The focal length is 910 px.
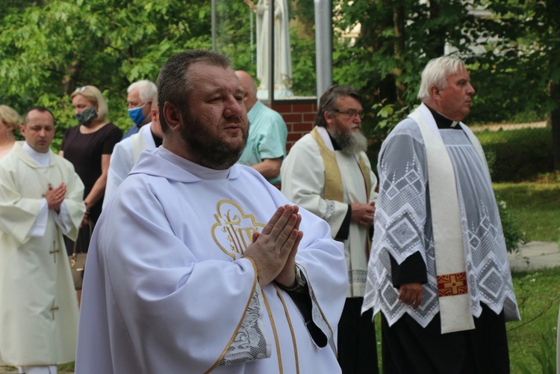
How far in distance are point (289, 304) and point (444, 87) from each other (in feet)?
8.39

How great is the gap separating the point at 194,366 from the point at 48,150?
4828 mm

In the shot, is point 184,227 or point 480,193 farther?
point 480,193

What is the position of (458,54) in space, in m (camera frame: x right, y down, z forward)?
(2.63, -1.95, 13.45)

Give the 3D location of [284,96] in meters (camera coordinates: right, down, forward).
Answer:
(0.04, -0.86, 8.65)

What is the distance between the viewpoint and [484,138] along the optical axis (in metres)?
21.5

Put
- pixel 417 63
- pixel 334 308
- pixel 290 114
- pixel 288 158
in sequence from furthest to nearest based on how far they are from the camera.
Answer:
pixel 417 63 → pixel 290 114 → pixel 288 158 → pixel 334 308

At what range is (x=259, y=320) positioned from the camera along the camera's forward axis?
110 inches

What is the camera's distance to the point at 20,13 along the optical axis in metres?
17.0

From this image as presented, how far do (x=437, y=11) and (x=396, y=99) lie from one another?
5.60 feet

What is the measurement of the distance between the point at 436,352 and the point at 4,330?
3598 millimetres

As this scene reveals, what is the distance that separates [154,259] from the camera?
2693 mm

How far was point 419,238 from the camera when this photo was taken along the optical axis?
496cm

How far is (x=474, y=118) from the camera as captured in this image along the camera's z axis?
52.9 feet

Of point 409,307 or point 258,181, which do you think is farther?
point 409,307

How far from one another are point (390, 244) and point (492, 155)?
21.9 feet

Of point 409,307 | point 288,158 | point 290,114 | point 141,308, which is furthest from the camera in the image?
point 290,114

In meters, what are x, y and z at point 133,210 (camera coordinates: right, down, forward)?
(-0.45, 0.07, 2.77)

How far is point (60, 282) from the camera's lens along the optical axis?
7188mm

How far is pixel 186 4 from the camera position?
16.3m

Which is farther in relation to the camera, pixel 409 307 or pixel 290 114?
pixel 290 114

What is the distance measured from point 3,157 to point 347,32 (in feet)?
24.4

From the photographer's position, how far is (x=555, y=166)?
62.5 feet
